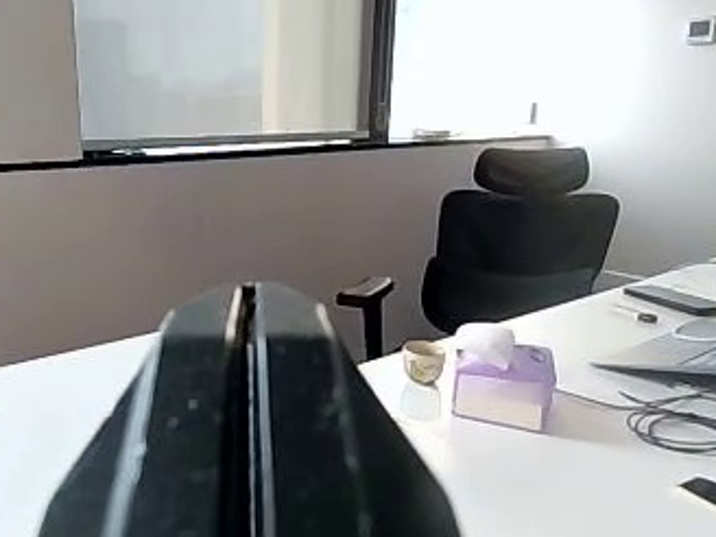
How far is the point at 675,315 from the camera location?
116.5cm

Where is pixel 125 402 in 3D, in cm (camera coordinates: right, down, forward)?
(-2.5, 1.5, 6.9)

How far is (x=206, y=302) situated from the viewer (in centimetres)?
8.8

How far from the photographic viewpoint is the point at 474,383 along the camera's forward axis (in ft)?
2.54

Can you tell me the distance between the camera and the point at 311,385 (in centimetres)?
7.0

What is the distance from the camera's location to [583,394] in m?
0.85

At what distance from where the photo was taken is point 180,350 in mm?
75

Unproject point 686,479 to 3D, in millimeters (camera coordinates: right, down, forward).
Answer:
(308, 200, 679)

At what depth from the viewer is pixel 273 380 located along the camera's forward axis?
0.231 ft

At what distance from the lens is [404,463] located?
0.218 feet

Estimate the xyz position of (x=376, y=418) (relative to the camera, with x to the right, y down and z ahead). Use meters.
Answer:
(0.002, 0.015, 0.069)

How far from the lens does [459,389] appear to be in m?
0.78
